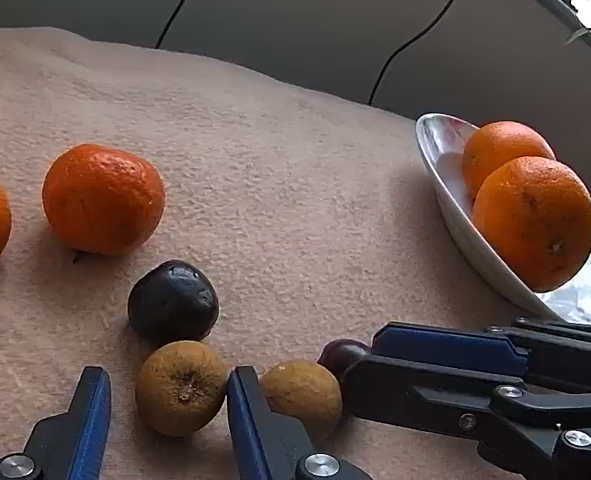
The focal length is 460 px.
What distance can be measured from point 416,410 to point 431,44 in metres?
0.459

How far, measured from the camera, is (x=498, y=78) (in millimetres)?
539

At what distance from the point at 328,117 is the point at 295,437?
23.1 centimetres

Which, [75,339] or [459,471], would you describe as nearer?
[75,339]

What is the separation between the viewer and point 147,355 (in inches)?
4.99

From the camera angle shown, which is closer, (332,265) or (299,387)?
(299,387)

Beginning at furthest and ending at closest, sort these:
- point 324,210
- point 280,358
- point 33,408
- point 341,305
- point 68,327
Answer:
1. point 324,210
2. point 341,305
3. point 280,358
4. point 68,327
5. point 33,408

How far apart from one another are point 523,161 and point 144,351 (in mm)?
203

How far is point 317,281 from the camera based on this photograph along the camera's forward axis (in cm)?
18.1

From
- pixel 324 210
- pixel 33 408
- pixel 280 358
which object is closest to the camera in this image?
pixel 33 408

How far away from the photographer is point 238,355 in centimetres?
14.3

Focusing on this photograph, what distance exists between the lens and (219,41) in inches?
15.64

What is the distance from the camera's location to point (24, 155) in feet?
0.507

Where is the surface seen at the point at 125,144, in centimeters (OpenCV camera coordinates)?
(-7.2, -4.3, 18.5)

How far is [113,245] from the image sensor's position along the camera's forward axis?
0.439 ft

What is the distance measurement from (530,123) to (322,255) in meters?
0.589

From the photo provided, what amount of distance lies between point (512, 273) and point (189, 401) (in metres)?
0.159

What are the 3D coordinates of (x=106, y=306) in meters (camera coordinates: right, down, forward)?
(-0.058, 0.021, 0.131)

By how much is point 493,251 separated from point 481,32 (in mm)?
399

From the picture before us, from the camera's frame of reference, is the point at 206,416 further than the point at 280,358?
No

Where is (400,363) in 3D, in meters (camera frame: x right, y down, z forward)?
(0.032, 0.035, 0.127)

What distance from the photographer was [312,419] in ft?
0.386

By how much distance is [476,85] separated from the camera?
53.6 centimetres
